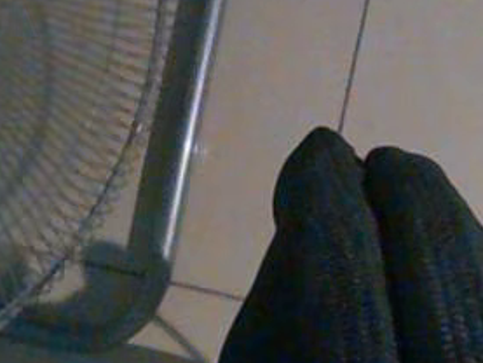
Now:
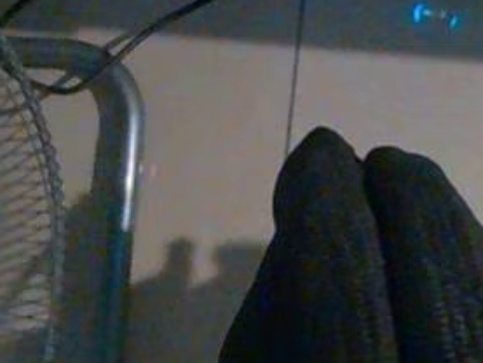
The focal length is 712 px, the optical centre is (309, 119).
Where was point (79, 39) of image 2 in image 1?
out of view
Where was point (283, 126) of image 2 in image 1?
out of view
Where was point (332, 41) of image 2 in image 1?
out of view
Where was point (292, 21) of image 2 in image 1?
out of view
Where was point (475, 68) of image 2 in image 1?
out of view
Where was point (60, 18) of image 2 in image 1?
out of view
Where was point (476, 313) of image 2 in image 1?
on the gripper
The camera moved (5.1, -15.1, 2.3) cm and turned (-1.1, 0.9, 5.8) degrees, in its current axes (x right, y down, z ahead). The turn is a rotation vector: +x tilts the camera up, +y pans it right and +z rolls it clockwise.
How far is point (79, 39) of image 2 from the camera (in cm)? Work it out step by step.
Match in image 1: out of view, so can't triangulate
Estimated depth ≈ 63.0 cm
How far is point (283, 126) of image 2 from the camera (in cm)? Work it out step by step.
Match in image 1: out of view, so can't triangulate
Estimated depth ≈ 60.8 cm
